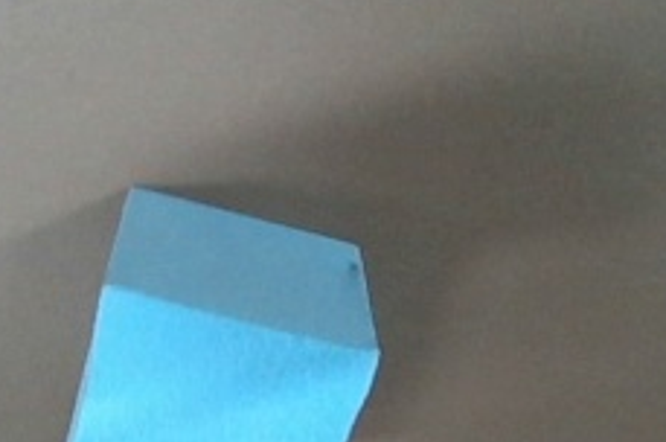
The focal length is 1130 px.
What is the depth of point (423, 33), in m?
0.263
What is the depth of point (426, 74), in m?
0.267
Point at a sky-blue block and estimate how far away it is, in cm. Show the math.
Position in the image: (231, 370)
Endpoints: (88, 355), (354, 422)
Size in pixels = √((354 − 88)² + (422 − 355)²) = 274 px
Real size ≈ 5.6 cm
Distance from the camera = focal length × real size ÷ size in pixels = 1130 × 5.6 ÷ 274 = 23.1 cm
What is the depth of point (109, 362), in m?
0.229
